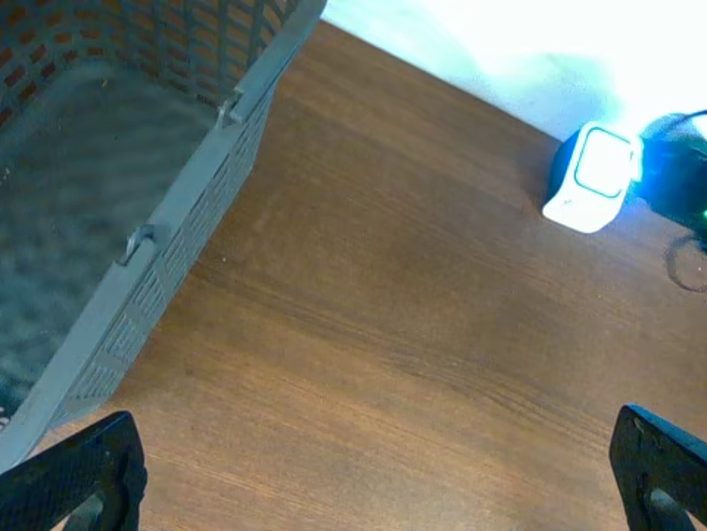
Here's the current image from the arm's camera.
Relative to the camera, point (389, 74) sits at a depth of 27.2 in.
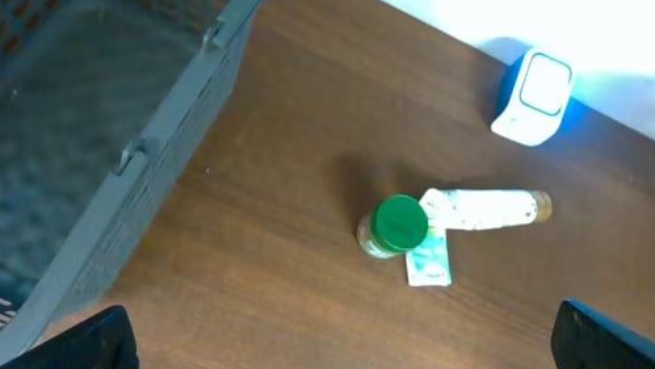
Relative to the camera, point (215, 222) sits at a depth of 21.2 in.
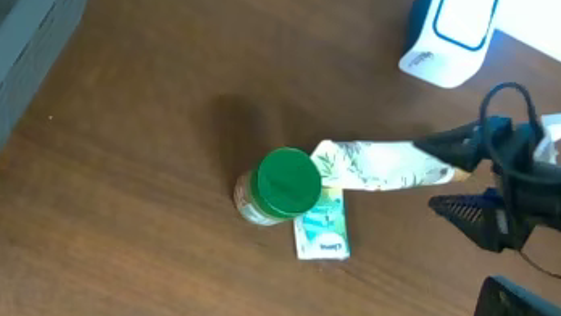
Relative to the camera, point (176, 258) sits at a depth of 21.0 in.
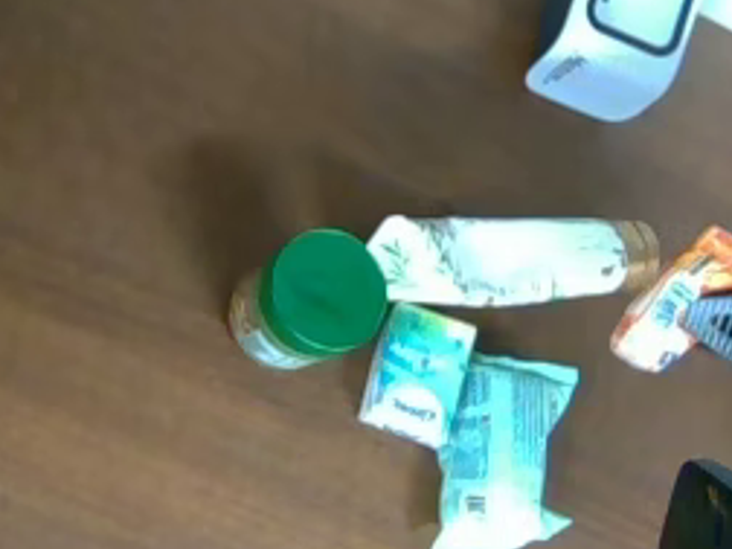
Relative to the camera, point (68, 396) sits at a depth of 20.5 in.
